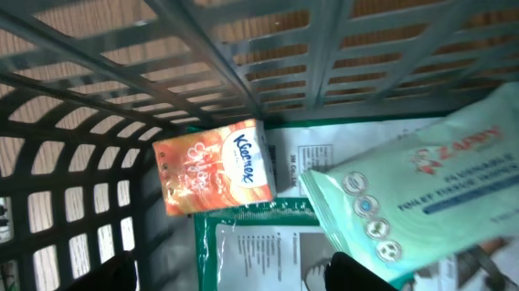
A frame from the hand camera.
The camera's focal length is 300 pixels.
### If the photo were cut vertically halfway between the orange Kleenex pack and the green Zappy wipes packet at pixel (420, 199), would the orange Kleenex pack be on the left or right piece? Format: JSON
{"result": "left"}

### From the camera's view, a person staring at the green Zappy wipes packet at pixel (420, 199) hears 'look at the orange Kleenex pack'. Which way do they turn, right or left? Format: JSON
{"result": "left"}

